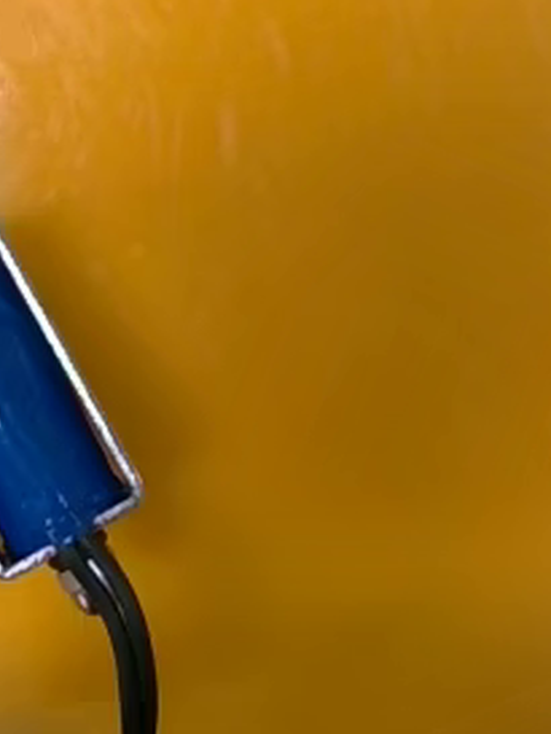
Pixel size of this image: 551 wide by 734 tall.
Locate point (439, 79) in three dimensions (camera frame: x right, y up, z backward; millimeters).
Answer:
(17, 30, -111)

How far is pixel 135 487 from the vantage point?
0.107 metres

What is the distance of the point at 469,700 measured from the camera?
0.416 feet

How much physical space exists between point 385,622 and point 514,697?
1.8cm

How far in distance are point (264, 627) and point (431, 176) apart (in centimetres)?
5.3

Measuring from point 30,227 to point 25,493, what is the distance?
0.027m

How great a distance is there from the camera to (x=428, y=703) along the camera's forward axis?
126mm

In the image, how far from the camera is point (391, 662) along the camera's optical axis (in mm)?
124

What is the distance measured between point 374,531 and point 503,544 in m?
0.015

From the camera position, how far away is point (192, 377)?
0.370 feet

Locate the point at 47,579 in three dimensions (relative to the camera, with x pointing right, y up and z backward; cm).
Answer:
(-2.5, -2.3, -11.4)

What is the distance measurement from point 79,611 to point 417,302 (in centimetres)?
4.9

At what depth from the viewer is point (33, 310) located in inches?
3.98

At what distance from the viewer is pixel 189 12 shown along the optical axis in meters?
0.105

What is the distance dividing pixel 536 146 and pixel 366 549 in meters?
0.047

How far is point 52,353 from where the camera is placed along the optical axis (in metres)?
0.102

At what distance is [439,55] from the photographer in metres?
0.111

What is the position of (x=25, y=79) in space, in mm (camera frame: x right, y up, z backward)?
(-25, 29, -103)
